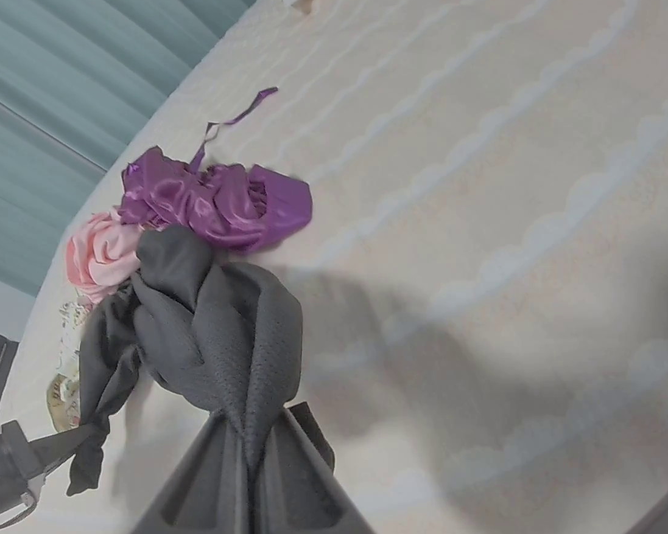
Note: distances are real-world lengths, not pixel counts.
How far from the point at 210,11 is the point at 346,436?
1616 millimetres

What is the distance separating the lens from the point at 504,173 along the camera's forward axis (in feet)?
0.576

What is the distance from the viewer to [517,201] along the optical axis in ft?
0.543

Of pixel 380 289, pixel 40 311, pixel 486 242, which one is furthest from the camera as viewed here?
pixel 40 311

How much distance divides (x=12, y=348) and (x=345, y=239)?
290.9 cm

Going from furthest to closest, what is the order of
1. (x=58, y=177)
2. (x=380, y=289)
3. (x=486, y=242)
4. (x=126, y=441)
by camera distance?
(x=58, y=177), (x=126, y=441), (x=380, y=289), (x=486, y=242)

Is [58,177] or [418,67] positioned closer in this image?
[418,67]

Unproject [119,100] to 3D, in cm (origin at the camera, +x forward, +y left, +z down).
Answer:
(119.1, 102.8, -84.6)

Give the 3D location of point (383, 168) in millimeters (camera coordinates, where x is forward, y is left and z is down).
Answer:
(229, -38, -70)

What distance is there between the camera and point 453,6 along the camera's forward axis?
0.258 meters

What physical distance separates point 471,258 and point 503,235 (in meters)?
0.020

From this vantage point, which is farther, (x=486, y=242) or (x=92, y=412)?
(x=92, y=412)

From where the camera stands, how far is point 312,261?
0.754 feet

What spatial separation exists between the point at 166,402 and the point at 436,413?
0.754 feet

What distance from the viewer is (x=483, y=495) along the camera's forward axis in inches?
4.59

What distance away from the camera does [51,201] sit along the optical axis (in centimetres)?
142.2

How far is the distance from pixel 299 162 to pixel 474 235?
7.11 inches

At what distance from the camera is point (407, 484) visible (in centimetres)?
13.4

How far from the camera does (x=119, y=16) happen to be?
91.8 centimetres

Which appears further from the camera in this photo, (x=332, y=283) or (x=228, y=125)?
(x=228, y=125)

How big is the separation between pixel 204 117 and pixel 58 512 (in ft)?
2.351

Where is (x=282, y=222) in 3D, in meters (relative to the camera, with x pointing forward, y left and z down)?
(0.246, 0.040, -0.035)

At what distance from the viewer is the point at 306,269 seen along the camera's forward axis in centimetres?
23.0
